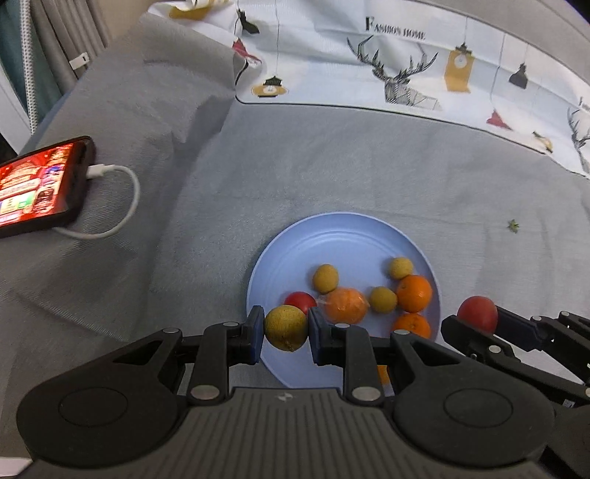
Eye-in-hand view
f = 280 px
1. closer to camera: the light blue plate near (343, 236) or the white printed cloth near (406, 63)?
the light blue plate
2. Would the yellow-brown round fruit near (286, 328) be farther from the viewpoint than point (140, 250)? Write 1 for yes and 0 for no.
0
3. is point (79, 146) closer than 9 cm to the camera
Write 1 for yes and 0 for no.
0
4. Tell me how far into the scene point (282, 197) sits, measured from the camera. [cm] Roughly is fine.
32 cm
5. Is point (141, 203) further back in the scene than point (230, 183)? Write 1 for yes and 0 for no.
0
6. What's the depth to point (437, 172) (cm)? Roughly is fine.
35 cm
